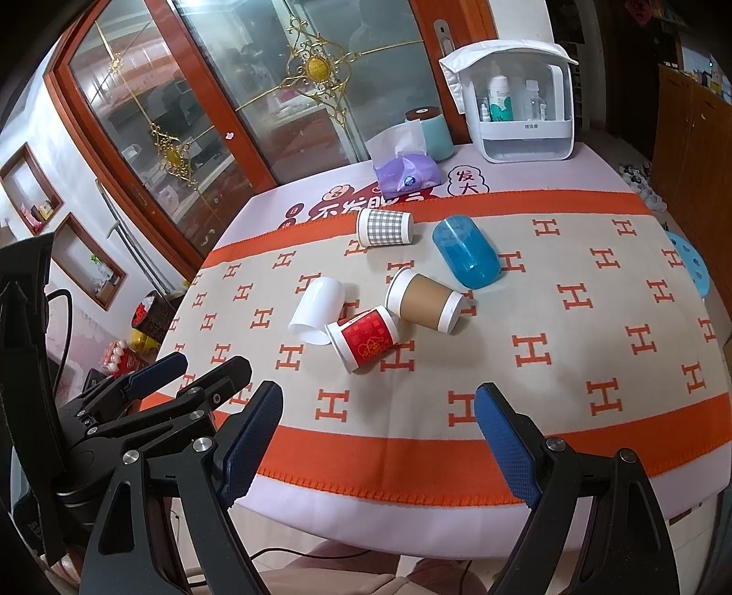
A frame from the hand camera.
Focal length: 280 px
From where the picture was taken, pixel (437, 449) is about 11 in away.
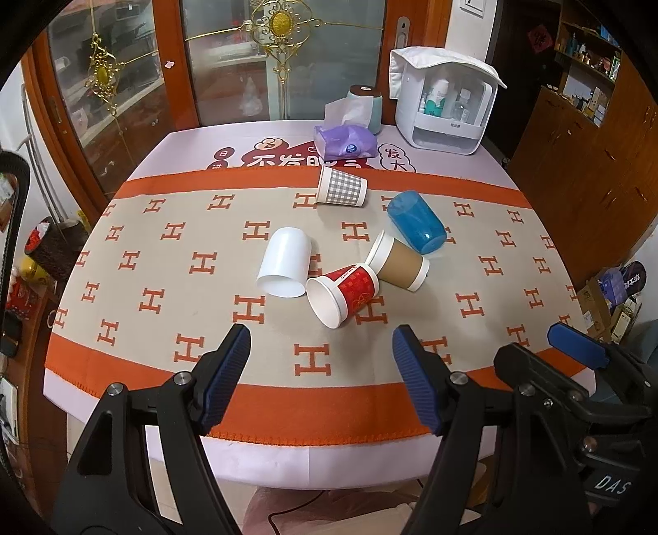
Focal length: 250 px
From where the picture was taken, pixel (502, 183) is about 24 in away.
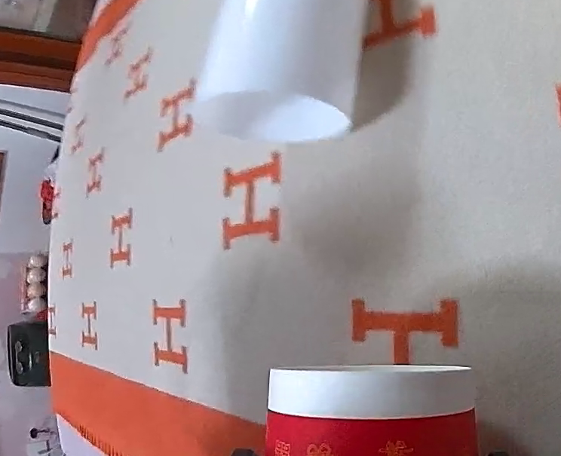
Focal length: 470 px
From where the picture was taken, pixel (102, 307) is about 16 in away.
